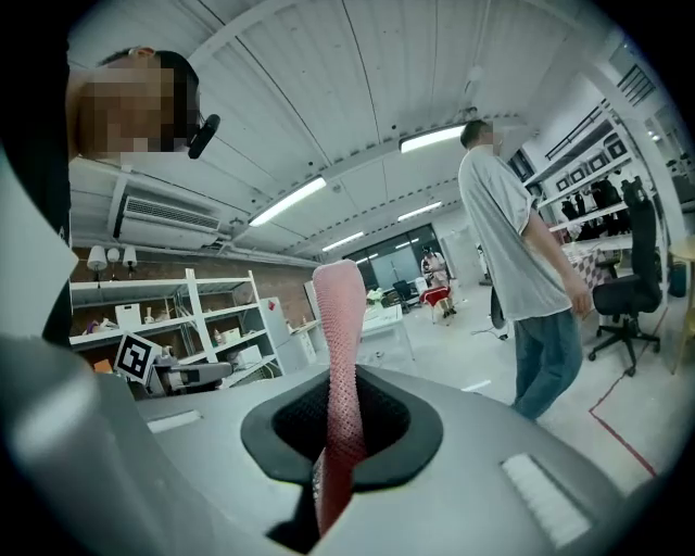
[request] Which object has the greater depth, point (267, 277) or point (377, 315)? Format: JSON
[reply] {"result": "point (267, 277)"}
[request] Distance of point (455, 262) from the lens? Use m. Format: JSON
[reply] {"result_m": 4.36}
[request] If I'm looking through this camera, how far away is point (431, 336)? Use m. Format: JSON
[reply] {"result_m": 2.50}
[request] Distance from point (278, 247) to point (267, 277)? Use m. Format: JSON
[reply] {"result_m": 0.90}
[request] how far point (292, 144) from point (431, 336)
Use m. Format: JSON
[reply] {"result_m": 3.34}
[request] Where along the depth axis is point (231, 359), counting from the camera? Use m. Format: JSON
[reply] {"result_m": 1.87}
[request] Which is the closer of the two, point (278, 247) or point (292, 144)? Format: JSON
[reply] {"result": "point (292, 144)"}
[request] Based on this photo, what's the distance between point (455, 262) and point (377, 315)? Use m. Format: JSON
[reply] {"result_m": 4.00}
